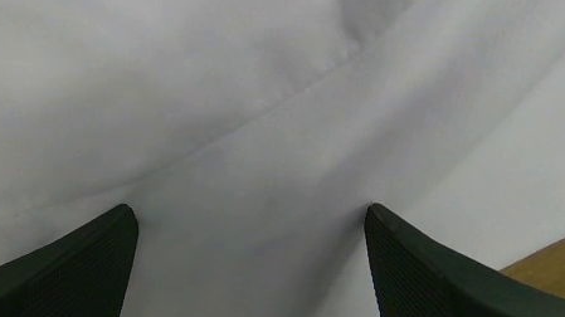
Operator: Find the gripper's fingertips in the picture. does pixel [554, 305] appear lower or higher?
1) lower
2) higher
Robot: 1
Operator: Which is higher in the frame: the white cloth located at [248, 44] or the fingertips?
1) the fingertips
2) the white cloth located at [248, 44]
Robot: 2
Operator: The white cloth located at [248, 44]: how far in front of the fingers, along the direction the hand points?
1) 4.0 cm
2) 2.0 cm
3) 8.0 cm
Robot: 1
